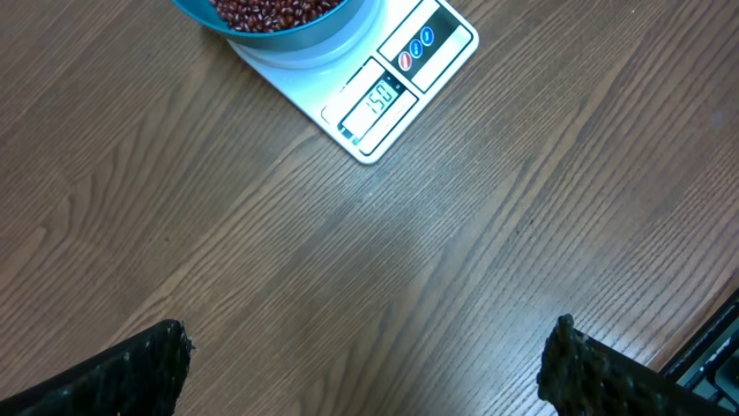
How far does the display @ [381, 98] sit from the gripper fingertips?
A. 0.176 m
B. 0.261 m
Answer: B. 0.261 m
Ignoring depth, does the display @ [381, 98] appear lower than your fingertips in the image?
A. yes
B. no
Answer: B. no
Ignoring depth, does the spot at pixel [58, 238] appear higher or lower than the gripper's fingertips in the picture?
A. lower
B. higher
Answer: B. higher
